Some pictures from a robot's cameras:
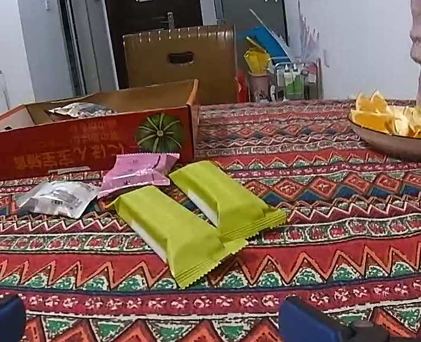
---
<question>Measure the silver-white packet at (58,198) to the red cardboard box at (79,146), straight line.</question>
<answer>4.5 inches</answer>
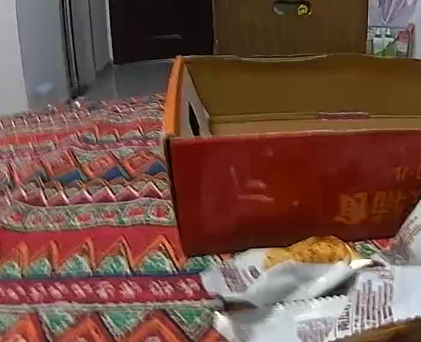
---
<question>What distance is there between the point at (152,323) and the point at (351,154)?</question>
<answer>5.2 inches</answer>
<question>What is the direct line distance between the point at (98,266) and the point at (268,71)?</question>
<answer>10.5 inches</answer>
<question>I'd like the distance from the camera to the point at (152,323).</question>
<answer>8.2 inches</answer>
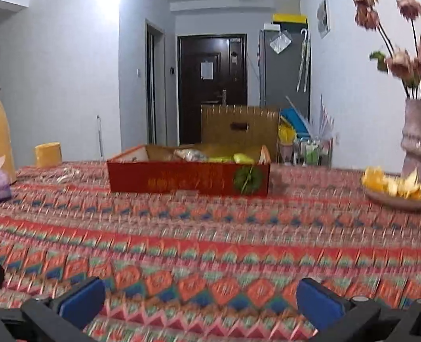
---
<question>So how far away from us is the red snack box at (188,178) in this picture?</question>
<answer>22.5 inches</answer>
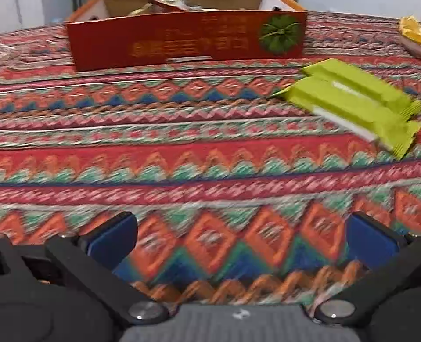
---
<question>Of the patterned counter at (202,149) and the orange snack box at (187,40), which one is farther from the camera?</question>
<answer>the orange snack box</answer>
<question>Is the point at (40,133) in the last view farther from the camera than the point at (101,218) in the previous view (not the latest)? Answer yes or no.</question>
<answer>no</answer>
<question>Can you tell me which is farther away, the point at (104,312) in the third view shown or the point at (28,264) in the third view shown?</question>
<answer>the point at (28,264) in the third view shown</answer>
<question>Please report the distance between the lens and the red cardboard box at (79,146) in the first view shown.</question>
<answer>18.2 inches</answer>
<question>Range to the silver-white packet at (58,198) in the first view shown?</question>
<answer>14.4 inches</answer>
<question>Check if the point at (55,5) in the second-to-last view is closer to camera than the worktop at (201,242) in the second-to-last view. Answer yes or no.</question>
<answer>no</answer>
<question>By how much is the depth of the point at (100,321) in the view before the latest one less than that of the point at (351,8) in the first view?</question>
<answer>45.8 inches</answer>
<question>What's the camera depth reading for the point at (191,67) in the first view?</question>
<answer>52.1 inches</answer>
